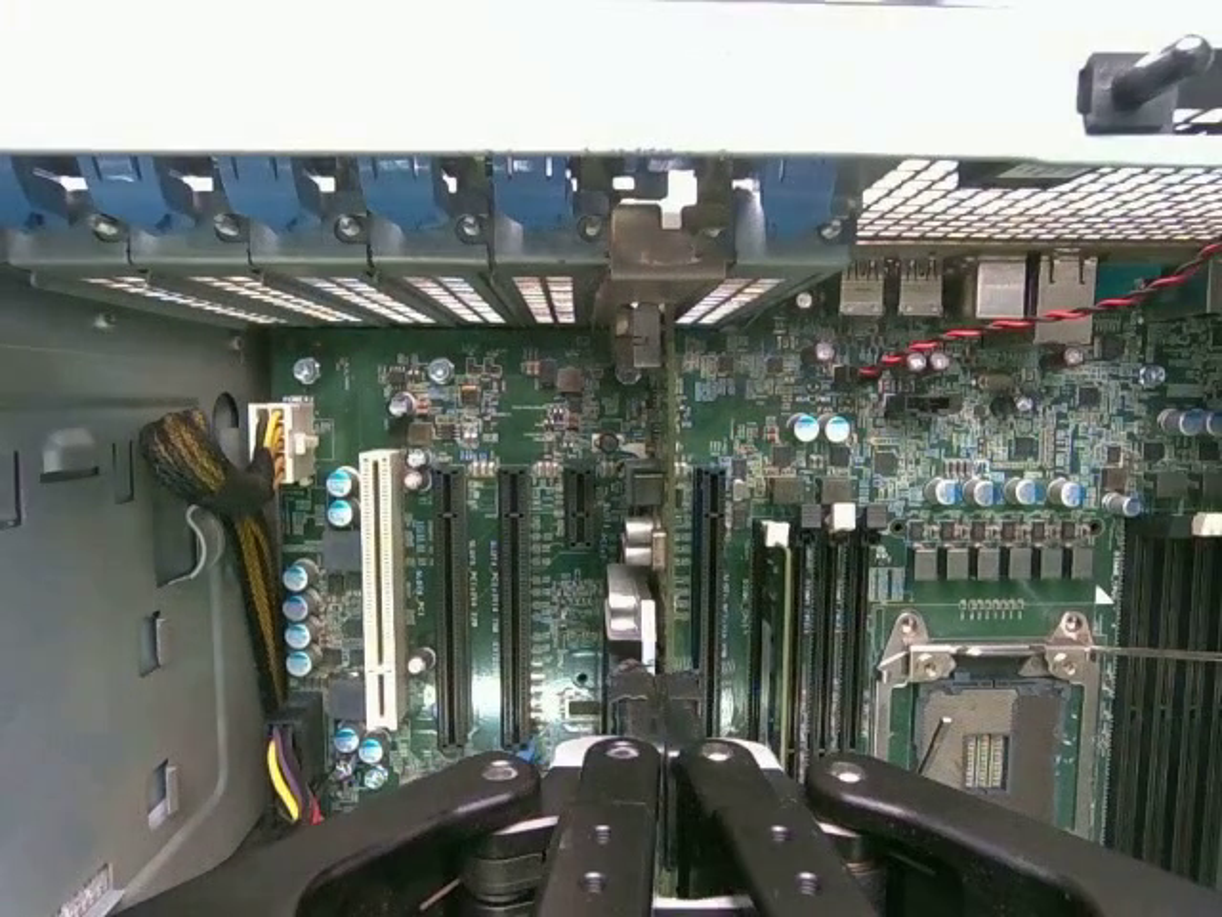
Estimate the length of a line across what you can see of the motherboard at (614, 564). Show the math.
True size ~ 30.1 cm
Endpoints: (285, 561), (1207, 571)
Apparent size = sqrt((1207 - 285)**2 + (571 - 561)**2) = 922 px
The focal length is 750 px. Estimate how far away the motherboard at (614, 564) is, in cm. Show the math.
Distance from the camera = focal length * true size / apparent size = 750 * 30.1 / 922 = 24.5 cm
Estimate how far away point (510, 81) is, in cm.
8.4
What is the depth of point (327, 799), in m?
0.238
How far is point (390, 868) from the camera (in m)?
0.087
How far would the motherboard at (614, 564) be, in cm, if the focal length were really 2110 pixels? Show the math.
Distance from the camera = focal length * true size / apparent size = 2110 * 30.1 / 922 = 68.9 cm
